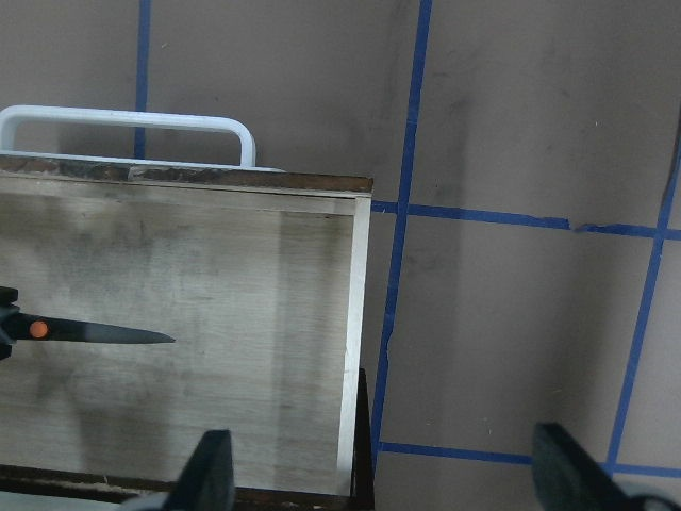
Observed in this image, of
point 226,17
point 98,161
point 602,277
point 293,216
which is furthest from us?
point 602,277

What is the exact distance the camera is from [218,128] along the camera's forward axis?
0.32m

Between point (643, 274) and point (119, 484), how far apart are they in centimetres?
46.7

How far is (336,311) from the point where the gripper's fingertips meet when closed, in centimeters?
19.3

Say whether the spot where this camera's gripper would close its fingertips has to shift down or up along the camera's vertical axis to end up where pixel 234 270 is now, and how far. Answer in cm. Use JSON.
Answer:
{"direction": "up", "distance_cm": 4.7}

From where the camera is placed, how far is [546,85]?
1.416ft

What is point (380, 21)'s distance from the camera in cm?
42.6

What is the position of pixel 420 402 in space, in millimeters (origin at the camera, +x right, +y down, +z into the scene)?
(73, 148, 484)

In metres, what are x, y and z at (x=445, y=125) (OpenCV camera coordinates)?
(0.088, -0.114, 0.439)

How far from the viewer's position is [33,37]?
43.4 cm

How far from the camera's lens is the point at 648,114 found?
434 millimetres

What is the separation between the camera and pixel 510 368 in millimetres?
477

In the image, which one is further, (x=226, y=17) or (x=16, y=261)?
(x=226, y=17)

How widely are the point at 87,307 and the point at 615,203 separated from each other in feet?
1.48

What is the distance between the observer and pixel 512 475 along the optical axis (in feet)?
1.62

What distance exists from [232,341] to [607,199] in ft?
1.15

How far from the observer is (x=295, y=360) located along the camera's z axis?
13.97 inches

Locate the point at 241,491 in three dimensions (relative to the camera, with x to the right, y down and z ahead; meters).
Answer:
(-0.068, 0.155, 0.318)

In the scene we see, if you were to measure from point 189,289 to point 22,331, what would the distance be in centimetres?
10.5

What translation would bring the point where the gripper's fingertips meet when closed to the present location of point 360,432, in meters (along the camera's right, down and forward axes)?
(-0.001, 0.071, 0.199)

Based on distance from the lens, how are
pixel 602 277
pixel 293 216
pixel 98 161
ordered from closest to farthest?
pixel 98 161, pixel 293 216, pixel 602 277

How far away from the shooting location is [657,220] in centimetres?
45.0

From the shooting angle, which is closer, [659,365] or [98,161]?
[98,161]

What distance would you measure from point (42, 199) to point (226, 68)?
18.8cm

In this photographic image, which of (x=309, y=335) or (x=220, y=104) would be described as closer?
(x=309, y=335)

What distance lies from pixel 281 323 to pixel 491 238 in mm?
217

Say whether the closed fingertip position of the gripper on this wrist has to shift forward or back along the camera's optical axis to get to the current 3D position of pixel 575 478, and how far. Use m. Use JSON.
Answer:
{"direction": "back", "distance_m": 0.042}
